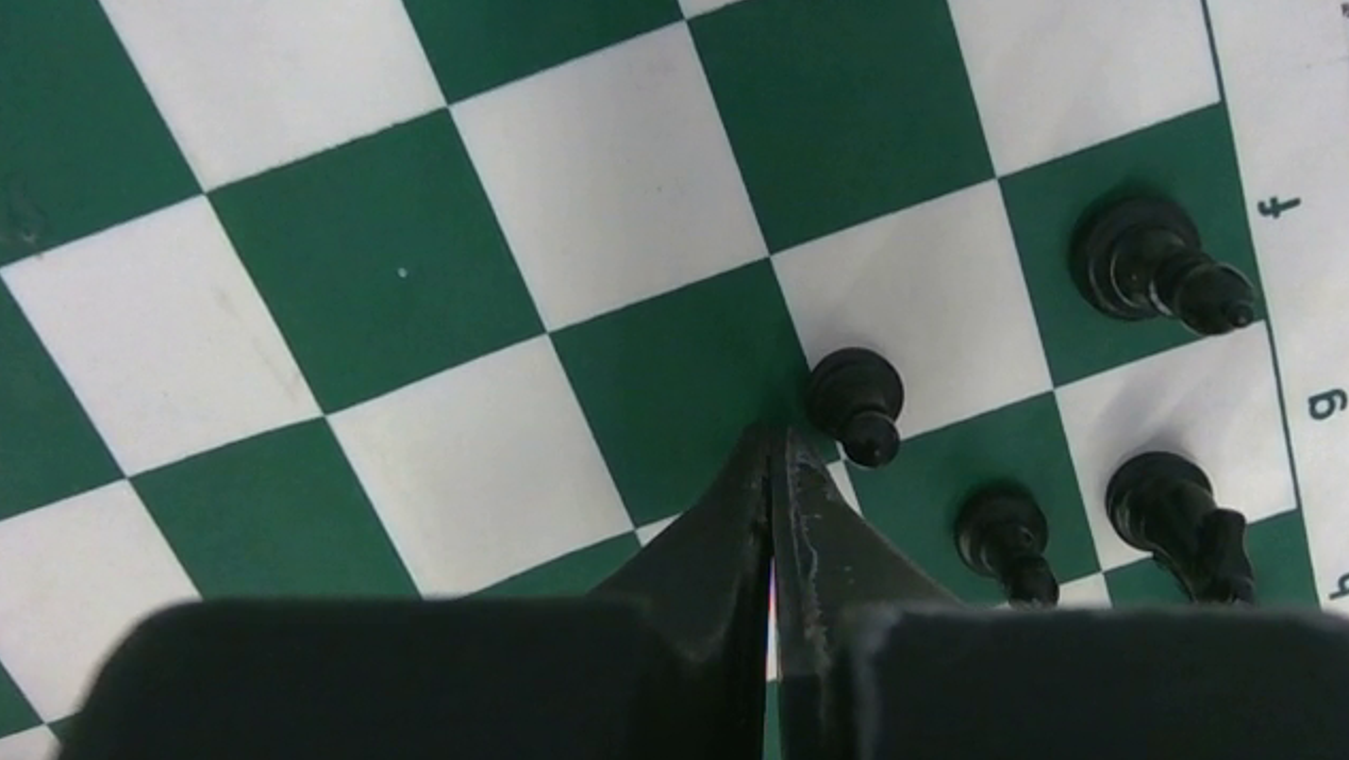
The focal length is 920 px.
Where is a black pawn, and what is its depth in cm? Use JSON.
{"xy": [856, 397], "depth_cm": 14.5}
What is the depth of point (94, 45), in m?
0.13
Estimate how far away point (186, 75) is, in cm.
13.0
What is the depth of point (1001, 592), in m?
0.16
